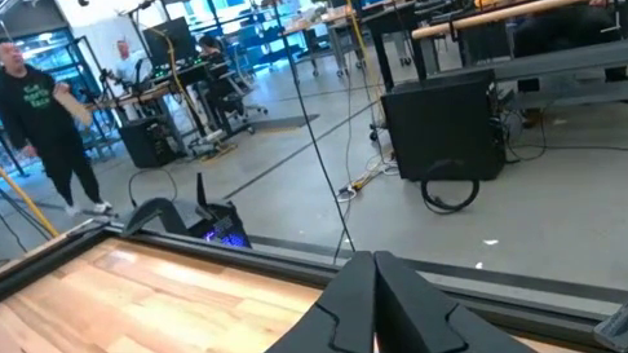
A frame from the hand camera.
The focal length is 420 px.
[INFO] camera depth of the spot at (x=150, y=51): 15.5 feet
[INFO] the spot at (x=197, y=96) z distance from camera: 16.3 feet
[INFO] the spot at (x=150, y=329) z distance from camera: 1.5 feet
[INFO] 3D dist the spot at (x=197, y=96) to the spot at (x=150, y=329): 15.7 feet
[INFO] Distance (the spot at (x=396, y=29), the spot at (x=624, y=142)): 5.3 feet
